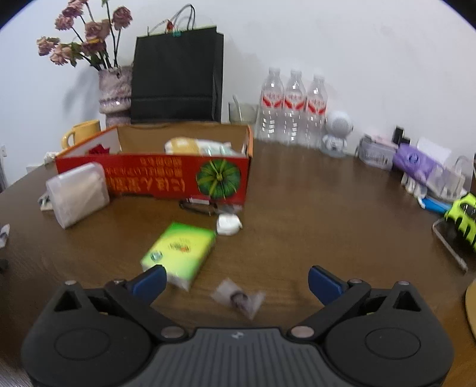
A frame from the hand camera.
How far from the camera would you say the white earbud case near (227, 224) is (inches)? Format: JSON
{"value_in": 9.9}

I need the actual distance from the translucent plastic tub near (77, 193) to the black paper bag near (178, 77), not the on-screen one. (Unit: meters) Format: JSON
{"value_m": 0.421}

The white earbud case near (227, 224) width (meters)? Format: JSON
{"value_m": 0.029}

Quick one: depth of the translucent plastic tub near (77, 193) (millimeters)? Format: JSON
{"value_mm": 230}

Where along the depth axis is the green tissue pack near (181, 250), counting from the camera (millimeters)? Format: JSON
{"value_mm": 195}

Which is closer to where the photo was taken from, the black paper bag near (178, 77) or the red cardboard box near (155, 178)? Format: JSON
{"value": "red cardboard box"}

